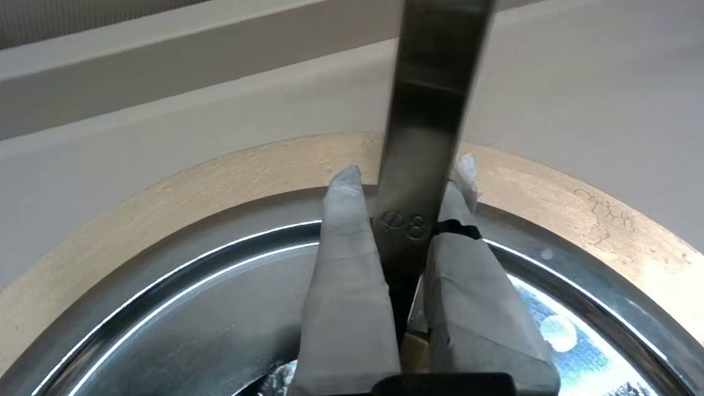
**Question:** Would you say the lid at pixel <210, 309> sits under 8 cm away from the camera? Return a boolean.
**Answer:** False

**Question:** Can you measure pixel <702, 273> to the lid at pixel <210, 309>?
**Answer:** 16 cm.

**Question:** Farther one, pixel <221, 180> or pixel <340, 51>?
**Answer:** Pixel <340, 51>.

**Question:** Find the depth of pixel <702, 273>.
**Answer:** 13 cm.

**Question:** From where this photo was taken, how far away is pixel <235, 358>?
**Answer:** 13 cm.

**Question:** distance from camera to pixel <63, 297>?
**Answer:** 13 cm.

